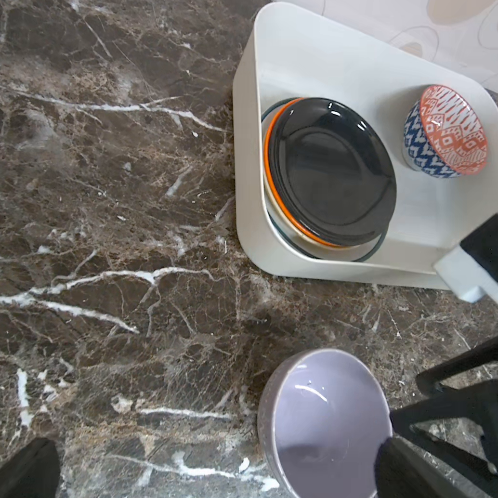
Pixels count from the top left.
Please state the horizontal and vertical adjustment that aligns the gripper's axis with the black orange-edged plate at pixel (334, 168).

right by 5.1 inches, up by 1.1 inches

What is the Euclidean distance from the gripper fingertips to the green-rimmed plate at pixel (365, 250)?

approximately 11.9 inches

Tell me the along-axis distance from the gripper's tips to the black orange-edged plate at pixel (334, 168).

approximately 11.3 inches

How far is it from the fingertips to the lavender bowl at pixel (324, 436)?

approximately 9.8 inches

